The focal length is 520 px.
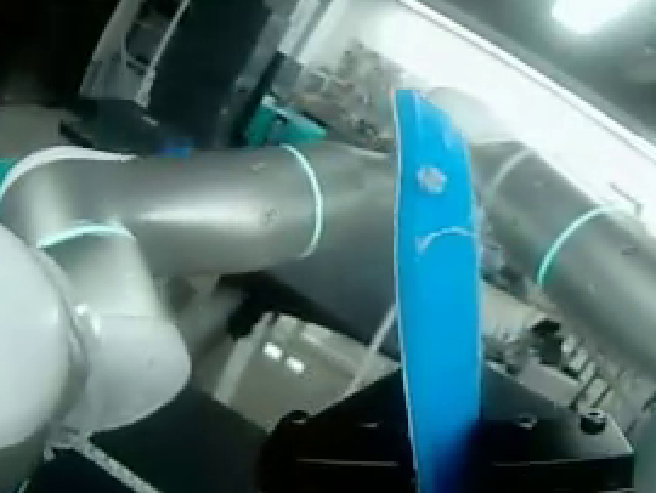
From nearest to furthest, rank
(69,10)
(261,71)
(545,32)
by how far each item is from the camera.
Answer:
(261,71) → (69,10) → (545,32)

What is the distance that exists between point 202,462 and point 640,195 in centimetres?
575.4

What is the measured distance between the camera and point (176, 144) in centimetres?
163.0

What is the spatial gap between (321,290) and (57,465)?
3.276 feet

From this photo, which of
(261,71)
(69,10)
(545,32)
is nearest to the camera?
(261,71)

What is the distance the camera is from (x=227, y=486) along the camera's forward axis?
674mm

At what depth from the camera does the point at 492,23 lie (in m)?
5.104

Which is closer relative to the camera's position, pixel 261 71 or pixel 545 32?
pixel 261 71

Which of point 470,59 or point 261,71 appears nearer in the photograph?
point 261,71

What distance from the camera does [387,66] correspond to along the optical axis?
5759mm

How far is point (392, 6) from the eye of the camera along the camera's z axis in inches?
221.88

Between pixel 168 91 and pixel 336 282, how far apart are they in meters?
0.983

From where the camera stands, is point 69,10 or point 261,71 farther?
point 69,10

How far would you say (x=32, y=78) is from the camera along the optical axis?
3498 mm

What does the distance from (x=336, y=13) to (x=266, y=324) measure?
5.324m

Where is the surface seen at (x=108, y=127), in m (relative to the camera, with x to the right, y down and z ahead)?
(-0.783, -0.380, 1.646)

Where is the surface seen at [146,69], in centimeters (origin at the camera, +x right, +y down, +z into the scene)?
(-155.8, -138.5, 390.3)

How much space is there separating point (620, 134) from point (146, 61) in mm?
4899

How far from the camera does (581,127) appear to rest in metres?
5.100

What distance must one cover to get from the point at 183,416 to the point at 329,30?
19.354 feet

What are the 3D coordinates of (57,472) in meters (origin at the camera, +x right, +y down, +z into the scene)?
(-0.352, 0.284, 0.534)

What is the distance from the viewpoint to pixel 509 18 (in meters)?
5.035

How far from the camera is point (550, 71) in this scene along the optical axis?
4992 millimetres
